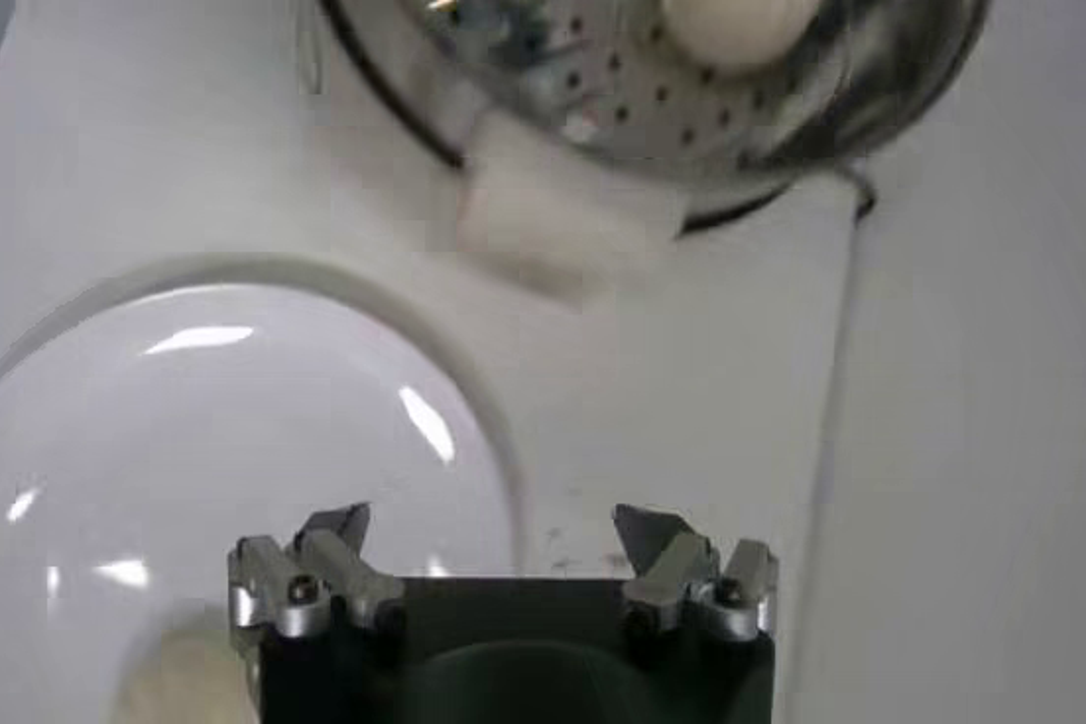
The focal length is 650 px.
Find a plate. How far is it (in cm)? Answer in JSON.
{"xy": [231, 408], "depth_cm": 37.3}
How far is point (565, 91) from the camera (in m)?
0.29
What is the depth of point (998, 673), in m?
0.34
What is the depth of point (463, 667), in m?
0.13
